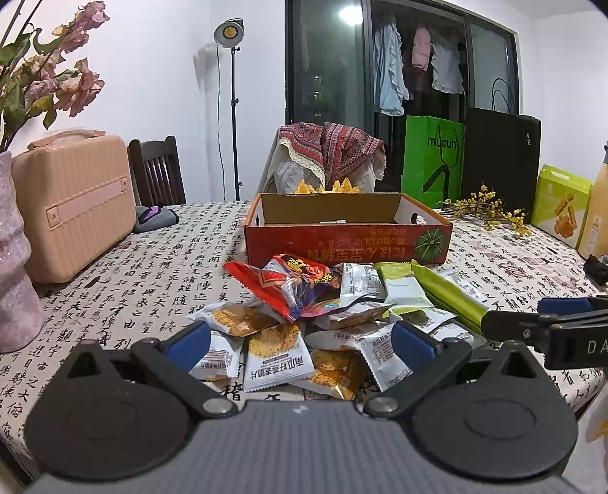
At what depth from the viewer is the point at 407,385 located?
0.066m

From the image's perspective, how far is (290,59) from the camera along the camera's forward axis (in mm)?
1779

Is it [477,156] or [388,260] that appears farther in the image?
[477,156]

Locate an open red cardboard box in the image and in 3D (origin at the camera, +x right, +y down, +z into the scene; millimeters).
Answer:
[348, 243], at (68, -14, 413)

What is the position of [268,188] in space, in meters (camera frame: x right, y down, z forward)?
(-0.168, -0.321, 1.387)

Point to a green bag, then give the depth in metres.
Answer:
[433,160], 0.710 metres

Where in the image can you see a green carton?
(562, 205)

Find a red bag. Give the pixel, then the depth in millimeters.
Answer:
(289, 283), 274 millimeters

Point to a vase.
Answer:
(15, 274)

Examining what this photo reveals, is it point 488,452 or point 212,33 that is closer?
point 488,452

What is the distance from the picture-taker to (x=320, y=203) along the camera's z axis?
2.011 feet

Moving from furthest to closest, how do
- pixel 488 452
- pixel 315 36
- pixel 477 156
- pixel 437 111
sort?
pixel 437 111 → pixel 315 36 → pixel 477 156 → pixel 488 452

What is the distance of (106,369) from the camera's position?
0.212 ft

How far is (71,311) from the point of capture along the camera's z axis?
303 mm

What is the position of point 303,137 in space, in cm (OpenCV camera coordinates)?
(1.0, -57.2, 132.7)

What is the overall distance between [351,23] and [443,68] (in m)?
1.388

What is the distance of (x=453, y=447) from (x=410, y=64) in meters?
3.208

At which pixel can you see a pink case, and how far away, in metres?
[72,201], 0.363 metres

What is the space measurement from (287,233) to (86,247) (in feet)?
1.224

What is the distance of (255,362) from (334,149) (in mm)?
1178

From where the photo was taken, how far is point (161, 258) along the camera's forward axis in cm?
45.8

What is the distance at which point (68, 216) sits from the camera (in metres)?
0.353

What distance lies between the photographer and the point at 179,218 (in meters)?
0.691
